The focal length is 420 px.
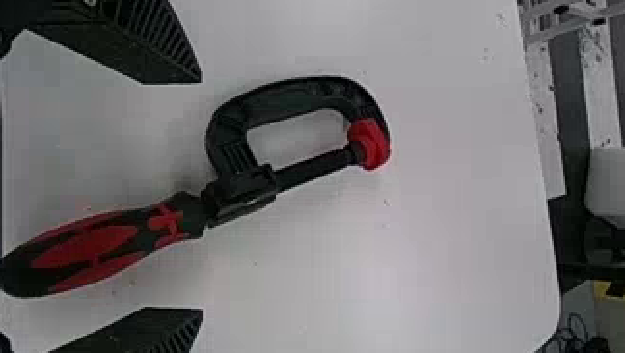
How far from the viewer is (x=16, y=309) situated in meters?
0.183

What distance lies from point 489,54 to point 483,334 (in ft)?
0.815

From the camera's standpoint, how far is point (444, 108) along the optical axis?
1.099 feet

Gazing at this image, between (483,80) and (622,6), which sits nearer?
(483,80)

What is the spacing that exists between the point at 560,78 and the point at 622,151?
0.466 meters

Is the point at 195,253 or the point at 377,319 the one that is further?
the point at 377,319

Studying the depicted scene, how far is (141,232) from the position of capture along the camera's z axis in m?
0.182

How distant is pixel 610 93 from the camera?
223.7 centimetres

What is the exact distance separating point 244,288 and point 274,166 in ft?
0.236

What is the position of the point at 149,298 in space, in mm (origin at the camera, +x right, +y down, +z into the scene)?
(-79, 60, 211)

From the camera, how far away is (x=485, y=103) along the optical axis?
363 millimetres

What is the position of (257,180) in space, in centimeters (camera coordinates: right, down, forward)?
(-2.6, 0.2, 20.6)

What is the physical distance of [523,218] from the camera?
38.0 cm

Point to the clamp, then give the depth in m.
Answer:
[301,89], 0.248 m

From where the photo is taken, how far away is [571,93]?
6.514 ft

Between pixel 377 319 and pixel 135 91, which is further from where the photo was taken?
pixel 377 319

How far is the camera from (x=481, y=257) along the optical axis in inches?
13.52

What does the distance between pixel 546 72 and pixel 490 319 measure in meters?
1.894
